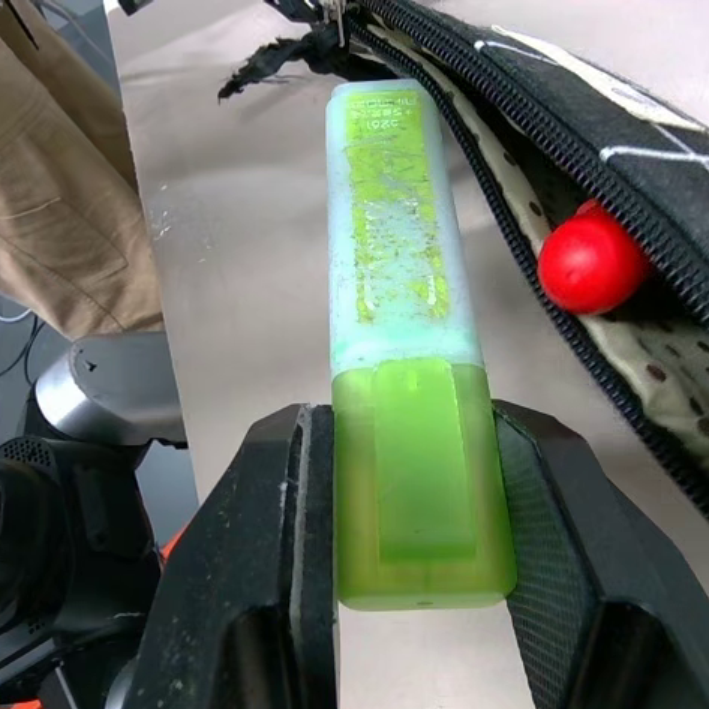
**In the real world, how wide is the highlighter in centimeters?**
Approximately 2.4 cm.

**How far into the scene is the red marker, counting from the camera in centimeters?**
About 10.4 cm from the camera.

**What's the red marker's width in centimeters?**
I'd estimate 1.8 cm.

